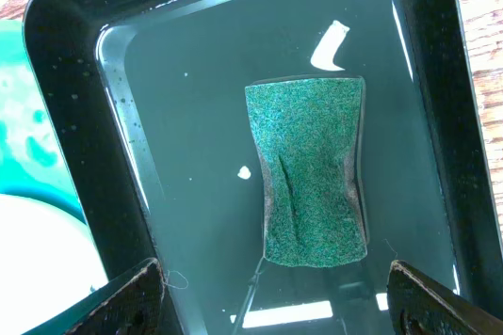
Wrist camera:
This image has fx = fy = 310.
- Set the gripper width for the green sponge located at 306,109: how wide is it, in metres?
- Around 0.048 metres across.
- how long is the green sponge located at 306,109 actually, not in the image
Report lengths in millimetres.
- around 90 millimetres
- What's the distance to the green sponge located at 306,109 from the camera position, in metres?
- Roughly 0.142 metres.
